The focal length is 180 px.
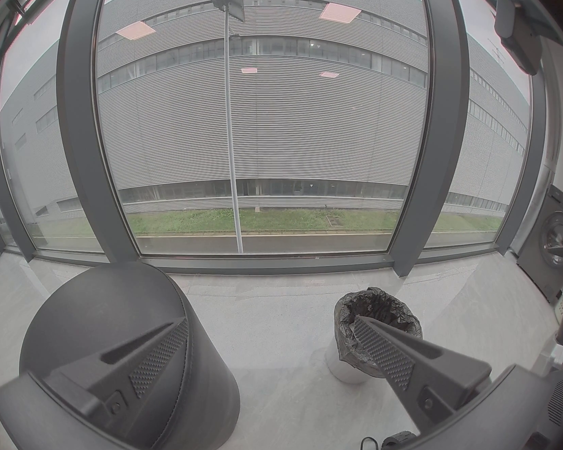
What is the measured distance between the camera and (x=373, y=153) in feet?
2.193

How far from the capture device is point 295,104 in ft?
1.834

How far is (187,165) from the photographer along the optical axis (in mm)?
627

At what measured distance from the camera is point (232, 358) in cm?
47.9

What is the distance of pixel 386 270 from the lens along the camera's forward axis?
0.873 metres

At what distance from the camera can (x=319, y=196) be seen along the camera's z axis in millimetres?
745

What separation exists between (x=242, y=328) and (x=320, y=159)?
2.323ft

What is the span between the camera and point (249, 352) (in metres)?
0.504

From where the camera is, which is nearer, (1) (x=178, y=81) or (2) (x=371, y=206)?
(1) (x=178, y=81)

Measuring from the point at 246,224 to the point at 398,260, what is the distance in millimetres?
807

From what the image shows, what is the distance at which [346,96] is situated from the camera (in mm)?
552

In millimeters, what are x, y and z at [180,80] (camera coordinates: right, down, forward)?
(-352, -526, 469)

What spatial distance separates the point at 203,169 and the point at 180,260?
479mm

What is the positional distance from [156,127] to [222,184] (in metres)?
0.358

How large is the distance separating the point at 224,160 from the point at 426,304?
1115 millimetres

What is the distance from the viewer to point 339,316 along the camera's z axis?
0.407 m

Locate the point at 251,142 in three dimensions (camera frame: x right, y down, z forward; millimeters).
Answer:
(-106, -307, 613)

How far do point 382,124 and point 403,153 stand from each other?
172 mm

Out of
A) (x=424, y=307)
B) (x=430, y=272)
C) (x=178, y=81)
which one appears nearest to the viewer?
(x=178, y=81)

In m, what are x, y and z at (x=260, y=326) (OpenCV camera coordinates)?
(-0.073, 0.379, 0.594)

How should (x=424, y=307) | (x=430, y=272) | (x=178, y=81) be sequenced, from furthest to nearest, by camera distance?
(x=430, y=272) → (x=424, y=307) → (x=178, y=81)

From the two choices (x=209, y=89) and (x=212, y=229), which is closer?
(x=209, y=89)

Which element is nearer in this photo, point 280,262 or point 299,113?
point 299,113
